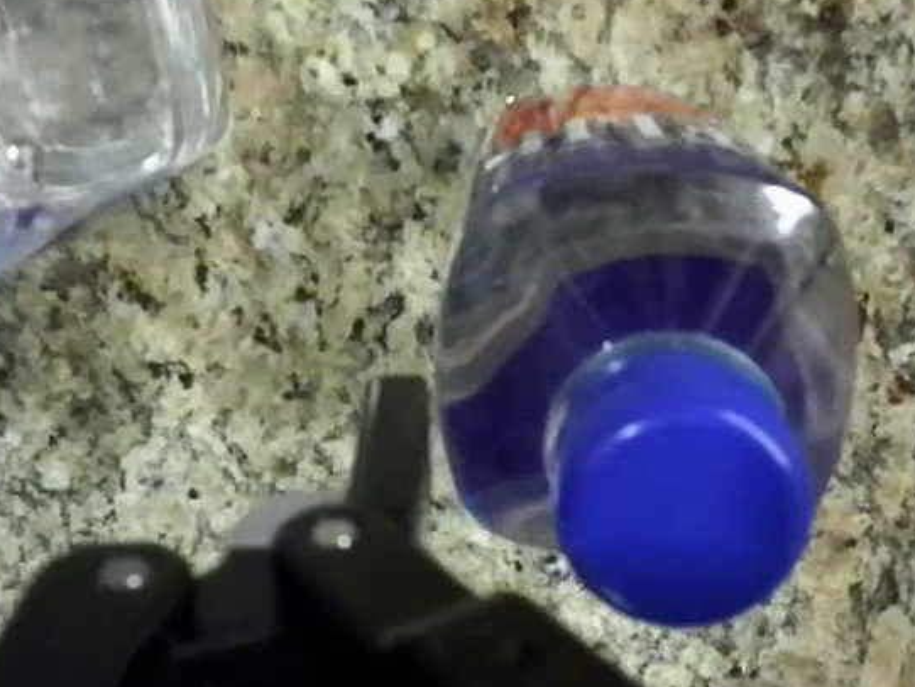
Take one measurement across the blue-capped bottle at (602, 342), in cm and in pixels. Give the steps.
True size ≈ 6.2 cm
Edges: (444, 298), (848, 411)
Size in pixels = √((848 − 444)² + (411 − 298)²) = 420 px
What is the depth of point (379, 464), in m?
0.140
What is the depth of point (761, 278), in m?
0.169
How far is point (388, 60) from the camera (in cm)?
30.5
